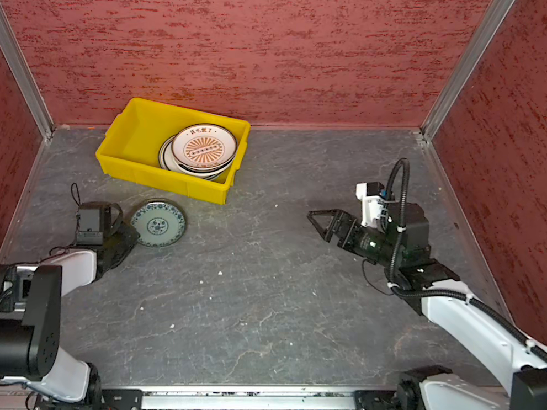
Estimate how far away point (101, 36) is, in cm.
103.7
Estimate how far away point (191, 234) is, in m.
1.007
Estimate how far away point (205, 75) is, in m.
1.128
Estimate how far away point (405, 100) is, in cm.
121.3
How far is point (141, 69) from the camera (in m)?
1.112
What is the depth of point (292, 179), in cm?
113.1
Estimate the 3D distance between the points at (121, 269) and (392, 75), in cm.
90.3
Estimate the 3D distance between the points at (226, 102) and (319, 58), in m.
0.296
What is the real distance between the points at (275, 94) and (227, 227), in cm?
42.6
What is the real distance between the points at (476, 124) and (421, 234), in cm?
58.9
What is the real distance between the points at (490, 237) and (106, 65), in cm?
109.9
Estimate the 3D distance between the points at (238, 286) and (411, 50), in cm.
77.1
